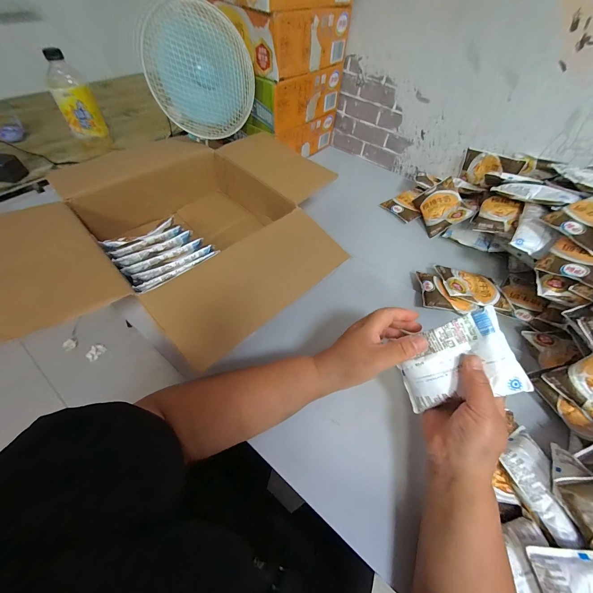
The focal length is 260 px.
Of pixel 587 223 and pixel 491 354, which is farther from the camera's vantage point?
pixel 587 223

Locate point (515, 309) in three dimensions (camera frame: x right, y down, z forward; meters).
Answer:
(0.414, 0.025, 0.495)

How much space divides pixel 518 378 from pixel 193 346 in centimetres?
39.0

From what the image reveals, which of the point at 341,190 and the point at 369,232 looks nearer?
the point at 369,232

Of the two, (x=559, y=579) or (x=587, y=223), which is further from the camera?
(x=587, y=223)

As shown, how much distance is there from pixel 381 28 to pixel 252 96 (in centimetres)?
35.2

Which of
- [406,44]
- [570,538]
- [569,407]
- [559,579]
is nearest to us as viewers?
[559,579]

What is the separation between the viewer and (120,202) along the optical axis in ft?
1.845

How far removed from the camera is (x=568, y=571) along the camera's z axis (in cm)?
25.0

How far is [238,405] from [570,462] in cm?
42.2

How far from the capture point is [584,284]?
40.3 centimetres

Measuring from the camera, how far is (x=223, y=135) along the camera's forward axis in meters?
0.610

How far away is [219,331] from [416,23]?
0.777m

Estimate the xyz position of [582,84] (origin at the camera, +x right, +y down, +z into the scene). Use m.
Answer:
(0.535, -0.397, 0.491)

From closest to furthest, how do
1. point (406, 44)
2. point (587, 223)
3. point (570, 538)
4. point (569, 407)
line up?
point (570, 538) < point (569, 407) < point (587, 223) < point (406, 44)

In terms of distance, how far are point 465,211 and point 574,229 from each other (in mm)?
200

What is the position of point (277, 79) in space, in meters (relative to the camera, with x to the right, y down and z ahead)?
(-0.042, -0.480, 0.581)

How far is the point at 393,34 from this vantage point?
0.613m

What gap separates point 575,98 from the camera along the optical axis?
19.88 inches

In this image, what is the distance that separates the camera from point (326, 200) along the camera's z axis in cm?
64.8

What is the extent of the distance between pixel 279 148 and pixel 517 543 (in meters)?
0.700

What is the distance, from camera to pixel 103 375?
125.2cm

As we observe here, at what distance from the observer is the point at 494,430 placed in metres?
0.266
